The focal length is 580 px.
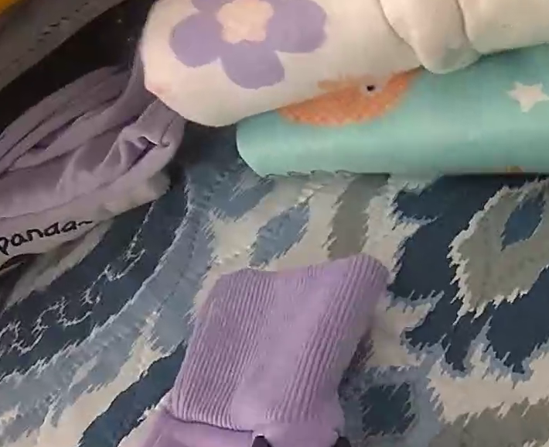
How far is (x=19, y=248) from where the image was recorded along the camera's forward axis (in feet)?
0.901

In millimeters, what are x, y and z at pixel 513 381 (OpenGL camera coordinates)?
(72, -46, -158)

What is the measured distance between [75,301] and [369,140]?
15.2 cm

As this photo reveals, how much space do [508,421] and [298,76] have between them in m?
0.131

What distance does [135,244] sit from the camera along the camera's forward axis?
0.267m

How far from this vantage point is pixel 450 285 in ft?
0.614

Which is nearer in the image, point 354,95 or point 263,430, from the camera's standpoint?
point 263,430

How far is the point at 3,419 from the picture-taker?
0.231 m

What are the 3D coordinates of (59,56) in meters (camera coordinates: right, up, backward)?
(-0.099, 0.080, -0.249)

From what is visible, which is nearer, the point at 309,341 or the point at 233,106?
the point at 309,341

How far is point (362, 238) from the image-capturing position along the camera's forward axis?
21.4 centimetres

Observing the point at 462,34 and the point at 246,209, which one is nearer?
the point at 462,34

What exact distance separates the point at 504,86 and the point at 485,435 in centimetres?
11.5

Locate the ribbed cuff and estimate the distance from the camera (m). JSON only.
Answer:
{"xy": [288, 346], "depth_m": 0.167}

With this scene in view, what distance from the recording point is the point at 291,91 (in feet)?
0.666

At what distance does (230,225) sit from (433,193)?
8.7 centimetres

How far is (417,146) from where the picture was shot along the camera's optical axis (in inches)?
8.14

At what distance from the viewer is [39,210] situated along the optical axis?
262 mm
